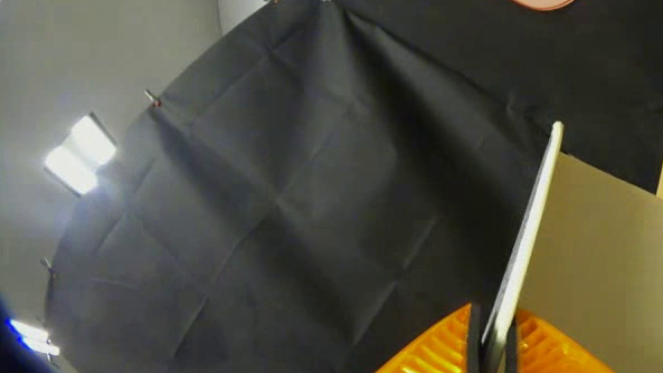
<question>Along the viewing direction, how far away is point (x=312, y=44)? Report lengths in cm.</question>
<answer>117.9 cm</answer>
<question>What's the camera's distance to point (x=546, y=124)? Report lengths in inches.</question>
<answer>35.4 in</answer>
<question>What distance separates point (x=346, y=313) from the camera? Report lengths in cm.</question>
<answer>87.8 cm</answer>
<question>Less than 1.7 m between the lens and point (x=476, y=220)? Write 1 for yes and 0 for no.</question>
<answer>1</answer>
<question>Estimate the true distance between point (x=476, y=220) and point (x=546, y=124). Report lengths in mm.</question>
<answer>387 mm</answer>
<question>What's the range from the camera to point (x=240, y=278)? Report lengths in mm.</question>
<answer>949 mm</answer>
